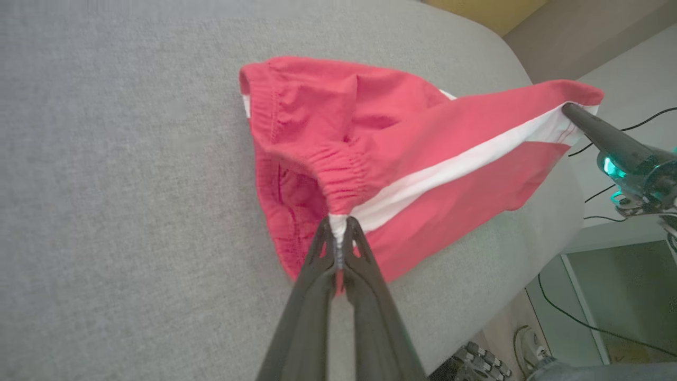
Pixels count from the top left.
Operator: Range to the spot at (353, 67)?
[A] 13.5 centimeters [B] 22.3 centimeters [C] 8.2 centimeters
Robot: [B]
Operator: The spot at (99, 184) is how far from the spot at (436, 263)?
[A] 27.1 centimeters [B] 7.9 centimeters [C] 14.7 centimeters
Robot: [A]
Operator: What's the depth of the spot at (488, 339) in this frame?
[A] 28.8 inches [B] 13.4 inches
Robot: [A]
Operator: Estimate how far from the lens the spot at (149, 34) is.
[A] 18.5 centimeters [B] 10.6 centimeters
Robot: [A]
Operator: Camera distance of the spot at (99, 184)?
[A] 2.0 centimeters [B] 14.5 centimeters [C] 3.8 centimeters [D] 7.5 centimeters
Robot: [B]
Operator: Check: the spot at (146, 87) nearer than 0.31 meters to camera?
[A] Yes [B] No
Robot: [A]
